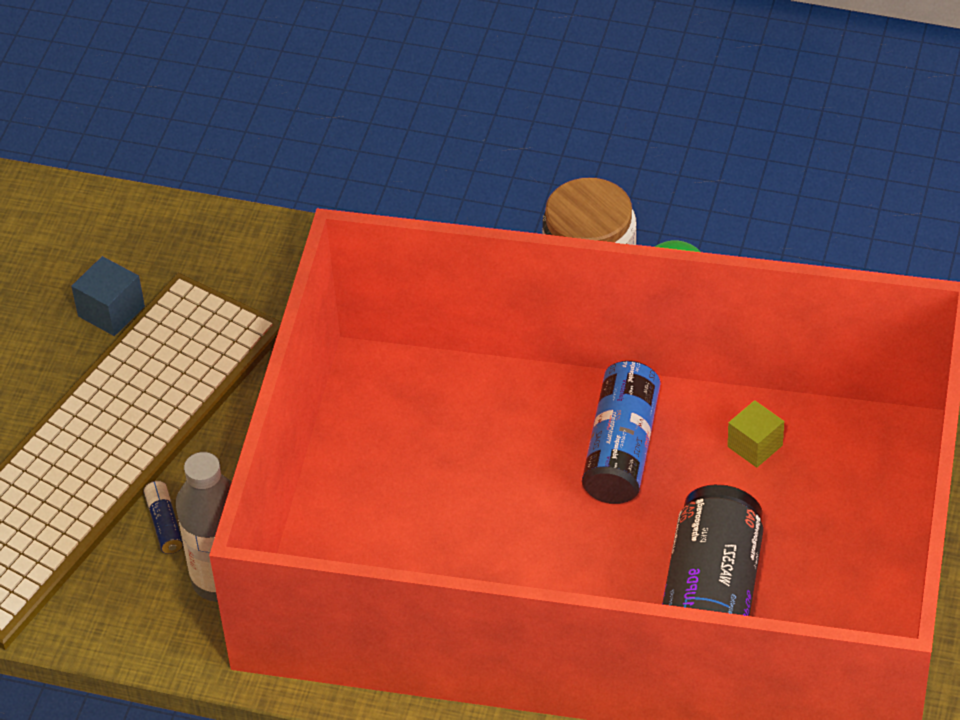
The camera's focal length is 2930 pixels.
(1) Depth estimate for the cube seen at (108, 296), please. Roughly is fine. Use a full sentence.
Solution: Seen from the camera, the cube seen at (108, 296) lies at a depth of 2.8 m.
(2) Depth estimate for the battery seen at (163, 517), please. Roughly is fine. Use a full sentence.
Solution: Seen from the camera, the battery seen at (163, 517) lies at a depth of 2.7 m.
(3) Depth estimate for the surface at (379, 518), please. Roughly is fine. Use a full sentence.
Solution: Seen from the camera, the surface at (379, 518) lies at a depth of 2.7 m.
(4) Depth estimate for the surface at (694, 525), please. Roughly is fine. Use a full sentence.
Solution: Seen from the camera, the surface at (694, 525) lies at a depth of 2.6 m.
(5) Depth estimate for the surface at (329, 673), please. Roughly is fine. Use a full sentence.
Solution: Seen from the camera, the surface at (329, 673) lies at a depth of 2.6 m.
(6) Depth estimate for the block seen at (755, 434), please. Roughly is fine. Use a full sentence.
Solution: Seen from the camera, the block seen at (755, 434) lies at a depth of 2.7 m.
